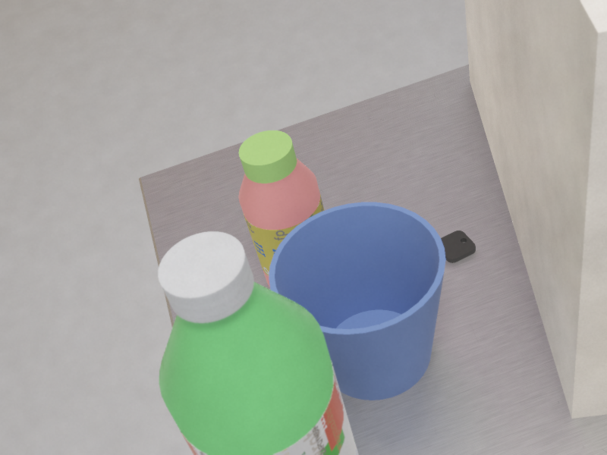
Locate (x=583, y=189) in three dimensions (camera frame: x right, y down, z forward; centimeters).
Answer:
(10.4, -1.4, 29.4)

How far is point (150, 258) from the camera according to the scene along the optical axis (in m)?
1.77

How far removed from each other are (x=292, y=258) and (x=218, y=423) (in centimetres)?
15.2

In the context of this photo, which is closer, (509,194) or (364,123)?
(509,194)

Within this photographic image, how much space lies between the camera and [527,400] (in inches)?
15.95

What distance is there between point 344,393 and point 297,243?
86 mm

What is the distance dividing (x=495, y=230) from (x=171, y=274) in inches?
11.12

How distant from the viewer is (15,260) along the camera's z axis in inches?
73.03

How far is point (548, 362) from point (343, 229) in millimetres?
130

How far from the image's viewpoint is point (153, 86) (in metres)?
2.29

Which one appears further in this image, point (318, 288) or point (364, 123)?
point (364, 123)

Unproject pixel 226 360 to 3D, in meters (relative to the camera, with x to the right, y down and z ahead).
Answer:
(-0.026, 0.046, 0.271)

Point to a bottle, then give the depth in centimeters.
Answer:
[245, 360], 27.2 centimeters

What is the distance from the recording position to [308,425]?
29.2 cm

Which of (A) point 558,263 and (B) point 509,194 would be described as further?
(B) point 509,194

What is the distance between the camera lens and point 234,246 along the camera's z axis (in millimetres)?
267

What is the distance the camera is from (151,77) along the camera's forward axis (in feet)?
7.62

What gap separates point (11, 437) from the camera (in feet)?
4.89
